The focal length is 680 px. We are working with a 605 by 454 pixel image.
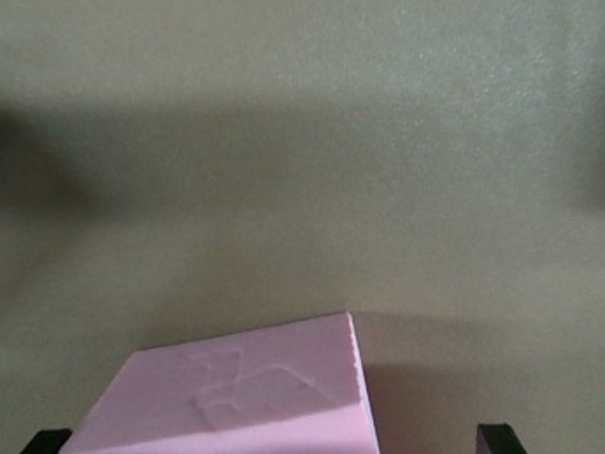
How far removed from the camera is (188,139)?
18.1cm

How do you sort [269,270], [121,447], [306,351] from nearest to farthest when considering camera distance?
1. [121,447]
2. [306,351]
3. [269,270]

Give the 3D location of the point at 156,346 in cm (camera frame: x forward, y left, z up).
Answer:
(19.1, 4.0, -3.3)

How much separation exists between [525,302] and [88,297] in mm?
120

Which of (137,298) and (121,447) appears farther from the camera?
(137,298)

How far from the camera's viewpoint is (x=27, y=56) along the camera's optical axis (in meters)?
0.18

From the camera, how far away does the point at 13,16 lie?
6.97 inches

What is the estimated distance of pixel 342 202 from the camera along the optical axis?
183mm

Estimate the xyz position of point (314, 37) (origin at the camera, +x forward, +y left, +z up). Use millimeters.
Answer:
(176, -3, 50)

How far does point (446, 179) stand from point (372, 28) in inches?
1.75

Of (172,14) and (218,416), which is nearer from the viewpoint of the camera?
(218,416)

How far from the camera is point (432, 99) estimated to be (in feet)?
0.58

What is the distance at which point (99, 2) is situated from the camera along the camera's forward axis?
6.92 inches

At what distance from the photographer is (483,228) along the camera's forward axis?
0.600 feet

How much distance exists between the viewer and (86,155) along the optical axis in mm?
183

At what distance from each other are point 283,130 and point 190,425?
0.08 metres

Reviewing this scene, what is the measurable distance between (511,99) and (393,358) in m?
0.08

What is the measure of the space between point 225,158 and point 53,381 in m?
0.08

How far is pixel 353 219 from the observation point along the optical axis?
184 mm

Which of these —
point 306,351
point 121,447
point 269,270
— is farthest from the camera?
point 269,270

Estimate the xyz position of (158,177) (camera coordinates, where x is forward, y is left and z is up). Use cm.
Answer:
(18.3, 3.9, 1.3)

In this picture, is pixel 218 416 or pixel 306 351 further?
pixel 306 351

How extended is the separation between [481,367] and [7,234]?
0.14 m
